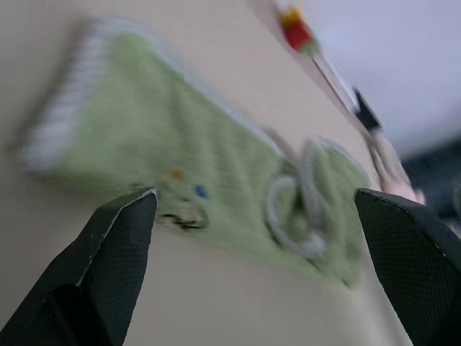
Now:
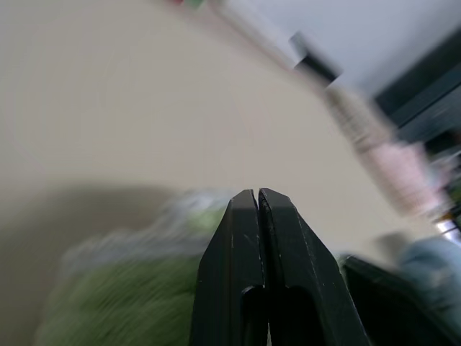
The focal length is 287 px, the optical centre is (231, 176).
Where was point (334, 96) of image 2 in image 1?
[374, 140]
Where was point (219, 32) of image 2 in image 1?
[313, 71]
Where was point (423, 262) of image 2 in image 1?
hidden
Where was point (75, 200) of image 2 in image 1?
[275, 131]
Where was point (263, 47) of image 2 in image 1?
[337, 89]
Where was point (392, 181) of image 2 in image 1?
hidden
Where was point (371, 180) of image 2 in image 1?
hidden
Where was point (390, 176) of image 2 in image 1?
hidden
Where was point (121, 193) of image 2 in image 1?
[285, 136]
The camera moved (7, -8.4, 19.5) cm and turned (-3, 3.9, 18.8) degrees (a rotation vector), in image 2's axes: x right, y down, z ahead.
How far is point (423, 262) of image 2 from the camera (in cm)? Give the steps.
Same point in image 1: hidden, so can't triangulate
Estimated depth ≈ 29.2 cm
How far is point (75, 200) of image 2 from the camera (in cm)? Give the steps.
Same point in image 1: (275, 131)
Lens distortion: small
With the camera's turn undone = (275, 131) rotated by (3, -3.9, -18.8) degrees = (237, 107)
Shift in x = 237 - 75 = 162 px
Pixels from centre = 237 - 231 = 6 px
Depth = (focal length * move right - pixels from centre * move ahead) / shift = (287 * 7 - 6 * 19.5) / 162 = (2009 - 117) / 162 = 1892 / 162 = 11.7 cm
